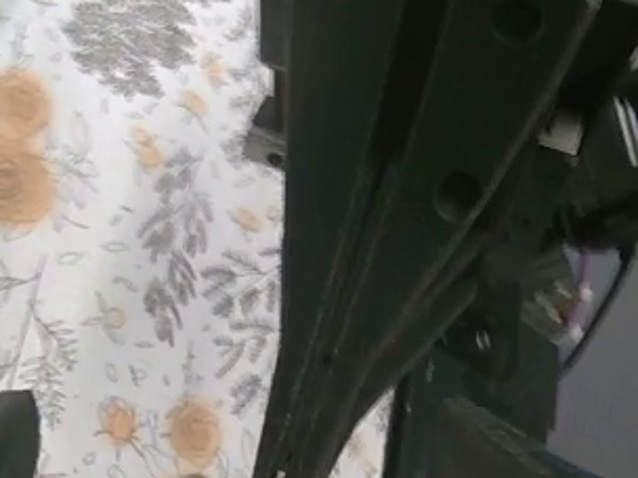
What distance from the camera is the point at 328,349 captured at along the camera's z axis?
0.17 meters

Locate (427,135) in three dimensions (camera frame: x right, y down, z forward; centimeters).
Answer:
(1.9, -1.8, 15.0)

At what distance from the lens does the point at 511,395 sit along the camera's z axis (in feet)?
1.70

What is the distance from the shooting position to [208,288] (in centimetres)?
40.5

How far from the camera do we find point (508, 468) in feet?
0.35

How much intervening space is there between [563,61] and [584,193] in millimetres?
331

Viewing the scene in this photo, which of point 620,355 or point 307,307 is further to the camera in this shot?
point 620,355

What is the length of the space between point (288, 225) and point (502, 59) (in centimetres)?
5.0

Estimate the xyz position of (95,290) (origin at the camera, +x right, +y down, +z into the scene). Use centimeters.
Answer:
(-10.1, 2.3, 36.5)

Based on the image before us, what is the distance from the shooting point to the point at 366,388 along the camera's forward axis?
7.39 inches

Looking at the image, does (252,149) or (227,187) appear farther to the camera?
(227,187)

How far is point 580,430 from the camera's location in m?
0.56

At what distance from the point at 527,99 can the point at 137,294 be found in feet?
0.88

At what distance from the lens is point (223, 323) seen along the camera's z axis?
40.2cm

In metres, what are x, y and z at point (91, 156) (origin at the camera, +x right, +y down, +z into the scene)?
(-0.108, -0.039, 0.389)

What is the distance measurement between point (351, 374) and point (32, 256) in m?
0.23

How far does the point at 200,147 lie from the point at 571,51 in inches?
12.38

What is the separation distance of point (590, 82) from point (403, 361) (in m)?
0.07

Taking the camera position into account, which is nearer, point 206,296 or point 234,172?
point 206,296

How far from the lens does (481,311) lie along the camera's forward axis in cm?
52.3

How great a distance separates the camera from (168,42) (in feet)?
1.46

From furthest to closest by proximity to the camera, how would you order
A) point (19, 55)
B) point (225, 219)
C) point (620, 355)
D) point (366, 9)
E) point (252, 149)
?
point (620, 355) > point (225, 219) > point (19, 55) > point (252, 149) > point (366, 9)

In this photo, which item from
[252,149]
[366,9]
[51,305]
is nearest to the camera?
[366,9]
